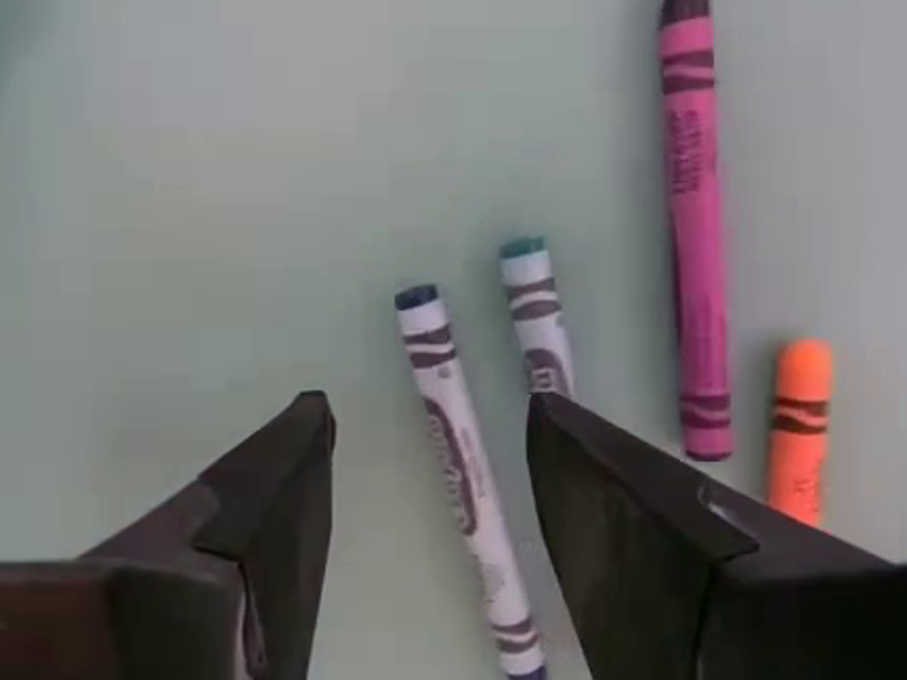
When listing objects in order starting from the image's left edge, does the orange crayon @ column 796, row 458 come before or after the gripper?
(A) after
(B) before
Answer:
A
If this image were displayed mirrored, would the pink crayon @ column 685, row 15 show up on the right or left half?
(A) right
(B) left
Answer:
B
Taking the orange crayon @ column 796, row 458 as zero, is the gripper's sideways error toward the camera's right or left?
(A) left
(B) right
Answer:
A
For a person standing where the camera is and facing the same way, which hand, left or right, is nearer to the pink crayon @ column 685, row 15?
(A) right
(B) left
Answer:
A
